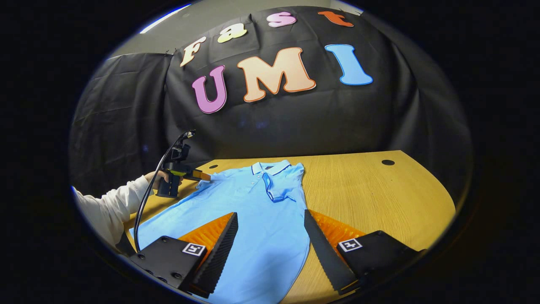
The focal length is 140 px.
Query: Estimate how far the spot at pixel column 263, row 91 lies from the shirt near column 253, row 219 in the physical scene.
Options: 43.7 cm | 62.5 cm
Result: 62.5 cm
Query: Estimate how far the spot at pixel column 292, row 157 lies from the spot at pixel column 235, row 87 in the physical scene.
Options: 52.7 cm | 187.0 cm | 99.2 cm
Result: 52.7 cm
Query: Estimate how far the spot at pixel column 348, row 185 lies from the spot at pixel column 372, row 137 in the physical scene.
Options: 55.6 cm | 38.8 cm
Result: 38.8 cm
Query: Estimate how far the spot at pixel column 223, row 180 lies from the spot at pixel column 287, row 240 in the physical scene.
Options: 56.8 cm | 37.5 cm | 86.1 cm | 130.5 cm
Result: 37.5 cm
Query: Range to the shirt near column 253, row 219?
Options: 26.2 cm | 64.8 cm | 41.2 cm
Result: 26.2 cm
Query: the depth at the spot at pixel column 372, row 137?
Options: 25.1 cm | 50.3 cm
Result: 50.3 cm
